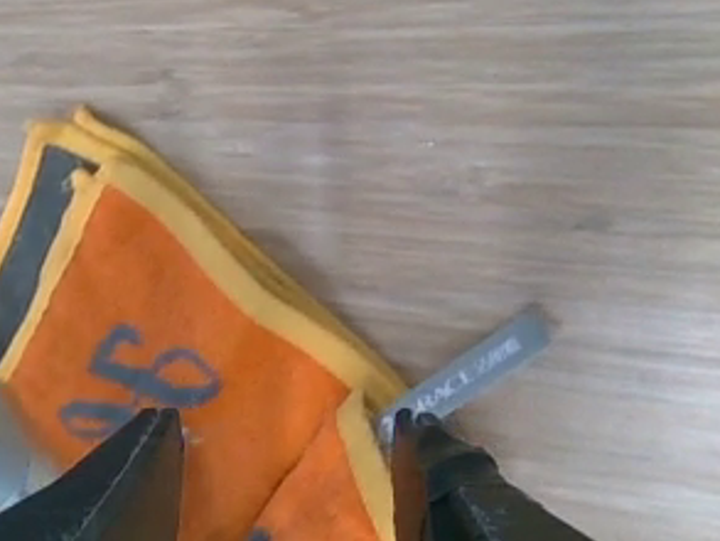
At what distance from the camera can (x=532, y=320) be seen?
0.275m

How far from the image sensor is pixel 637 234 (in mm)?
259

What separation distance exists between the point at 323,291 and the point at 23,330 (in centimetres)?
11.7

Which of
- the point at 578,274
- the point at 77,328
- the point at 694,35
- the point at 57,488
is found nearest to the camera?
the point at 57,488

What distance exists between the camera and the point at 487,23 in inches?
10.39

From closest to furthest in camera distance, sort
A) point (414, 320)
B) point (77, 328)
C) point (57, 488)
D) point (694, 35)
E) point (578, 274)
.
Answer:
point (57, 488), point (694, 35), point (578, 274), point (414, 320), point (77, 328)

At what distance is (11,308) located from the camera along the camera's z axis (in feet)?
1.132

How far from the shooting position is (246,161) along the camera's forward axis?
0.304 m

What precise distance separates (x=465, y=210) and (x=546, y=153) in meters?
0.028

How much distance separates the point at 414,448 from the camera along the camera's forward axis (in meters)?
0.133

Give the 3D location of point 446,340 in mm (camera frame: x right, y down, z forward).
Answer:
(25, 21, 289)

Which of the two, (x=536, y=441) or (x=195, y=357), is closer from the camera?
(x=536, y=441)

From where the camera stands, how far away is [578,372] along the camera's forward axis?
0.274 metres

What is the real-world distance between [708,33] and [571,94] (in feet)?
0.118

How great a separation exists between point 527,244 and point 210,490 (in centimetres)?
13.3

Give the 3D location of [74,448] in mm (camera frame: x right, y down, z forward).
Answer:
(-102, 64, 335)

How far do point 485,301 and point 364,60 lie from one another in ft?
0.255

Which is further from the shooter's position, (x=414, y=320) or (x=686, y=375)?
(x=414, y=320)

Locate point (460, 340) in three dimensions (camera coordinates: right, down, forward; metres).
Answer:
(0.029, 0.021, 0.287)

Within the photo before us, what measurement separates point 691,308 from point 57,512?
0.657 ft

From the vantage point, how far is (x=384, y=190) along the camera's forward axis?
0.286 meters

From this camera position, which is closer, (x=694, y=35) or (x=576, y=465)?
(x=694, y=35)

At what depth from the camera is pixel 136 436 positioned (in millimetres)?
126
